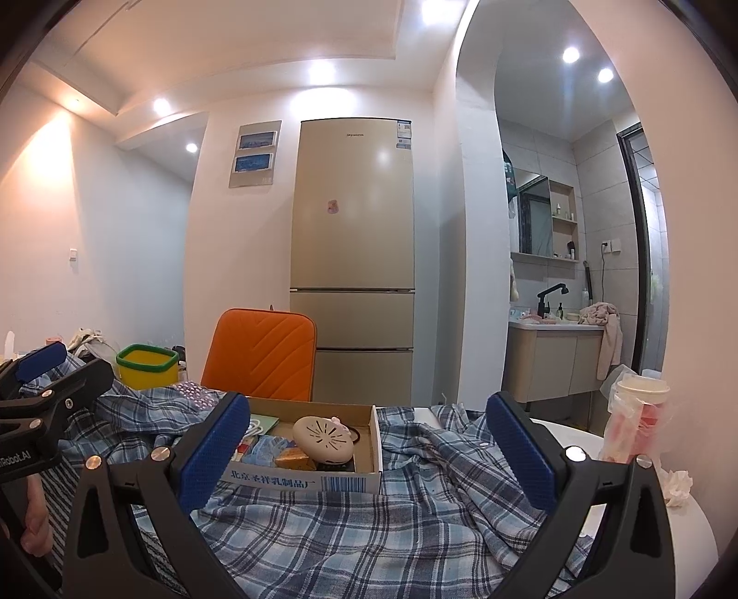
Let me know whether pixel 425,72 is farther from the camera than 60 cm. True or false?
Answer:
True.
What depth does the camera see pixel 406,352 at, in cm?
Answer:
117.7 cm.
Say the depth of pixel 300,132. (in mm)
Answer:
1097 mm.
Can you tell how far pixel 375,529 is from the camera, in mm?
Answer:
218 mm.
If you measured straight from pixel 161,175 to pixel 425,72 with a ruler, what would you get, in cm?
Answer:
302.1 cm.
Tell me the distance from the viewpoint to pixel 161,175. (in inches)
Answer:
94.4 in.
